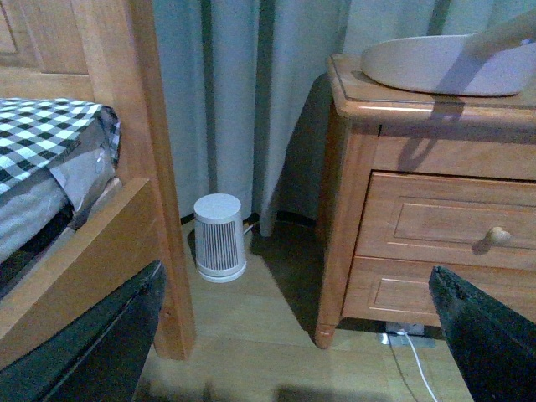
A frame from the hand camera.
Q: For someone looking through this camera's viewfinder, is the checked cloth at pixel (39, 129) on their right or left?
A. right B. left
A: B
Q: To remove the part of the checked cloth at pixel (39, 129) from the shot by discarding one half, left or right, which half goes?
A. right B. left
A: B
